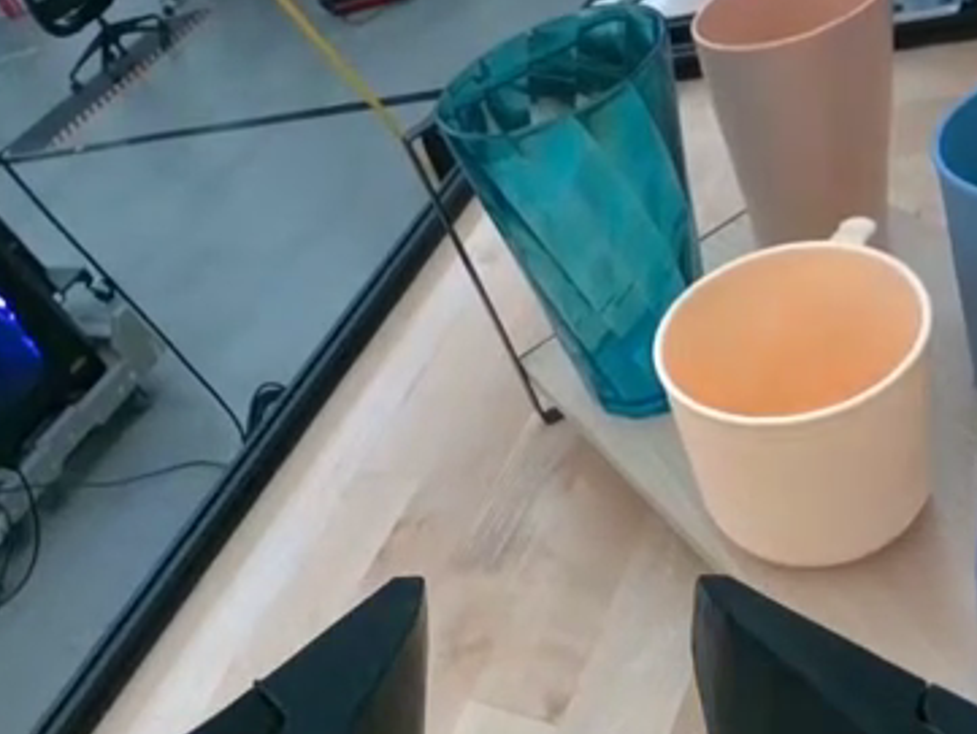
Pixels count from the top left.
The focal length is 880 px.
- If the robot's other arm moved the orange cup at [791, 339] into line with this gripper, toward which side of the image would it move it? Format: JSON
- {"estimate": "left"}
- Quick check: if the gripper pushes 300 mm straight ahead, do the fingertips go beyond the orange cup? Format: JSON
- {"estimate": true}
